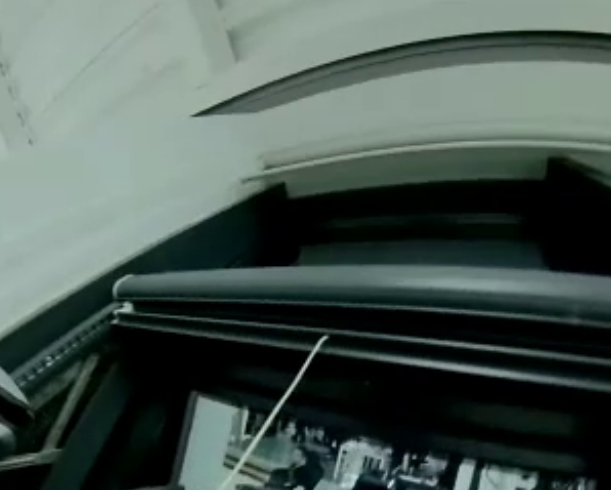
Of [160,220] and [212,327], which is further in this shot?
[160,220]

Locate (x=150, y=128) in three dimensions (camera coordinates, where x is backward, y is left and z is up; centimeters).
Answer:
(-60.8, 30.3, 26.1)

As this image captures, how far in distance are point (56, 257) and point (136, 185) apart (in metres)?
0.22

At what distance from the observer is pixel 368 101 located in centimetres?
90.0

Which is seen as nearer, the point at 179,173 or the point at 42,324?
the point at 42,324

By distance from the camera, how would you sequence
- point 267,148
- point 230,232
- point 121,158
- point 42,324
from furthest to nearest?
point 267,148 > point 230,232 > point 121,158 > point 42,324

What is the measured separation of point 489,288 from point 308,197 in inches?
33.23

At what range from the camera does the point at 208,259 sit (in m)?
0.69

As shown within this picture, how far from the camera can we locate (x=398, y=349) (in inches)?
9.87

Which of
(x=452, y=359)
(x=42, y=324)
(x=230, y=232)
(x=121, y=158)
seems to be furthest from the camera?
(x=230, y=232)

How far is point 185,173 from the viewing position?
0.69m

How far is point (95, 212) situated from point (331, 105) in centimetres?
72.0

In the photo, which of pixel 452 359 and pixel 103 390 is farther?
pixel 103 390

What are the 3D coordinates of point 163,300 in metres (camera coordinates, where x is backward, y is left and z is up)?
(-0.385, 0.189, -0.069)

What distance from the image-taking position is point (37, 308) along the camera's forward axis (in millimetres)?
338

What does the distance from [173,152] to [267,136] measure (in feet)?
1.42

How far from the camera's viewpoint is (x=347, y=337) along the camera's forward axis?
0.27m

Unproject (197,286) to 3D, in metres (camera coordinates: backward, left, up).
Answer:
(-0.362, 0.129, -0.047)

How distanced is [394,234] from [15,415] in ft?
3.19

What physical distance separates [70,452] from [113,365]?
147mm

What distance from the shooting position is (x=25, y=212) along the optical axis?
0.35m

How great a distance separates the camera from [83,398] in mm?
330

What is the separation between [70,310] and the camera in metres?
0.36
